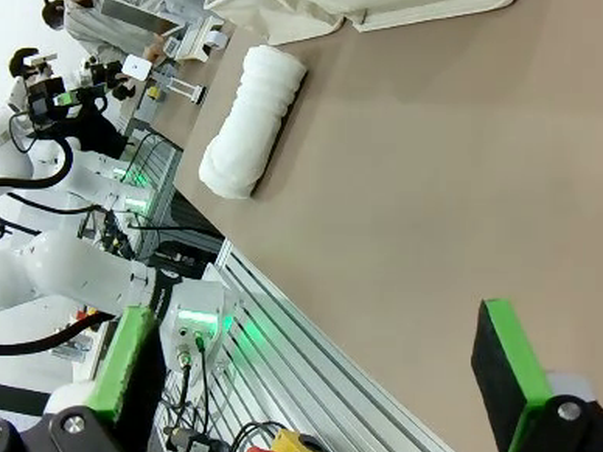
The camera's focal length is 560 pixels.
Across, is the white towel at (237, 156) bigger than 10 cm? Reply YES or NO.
NO
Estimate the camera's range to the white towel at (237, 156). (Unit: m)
0.731 m
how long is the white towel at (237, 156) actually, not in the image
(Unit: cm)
20.7 cm
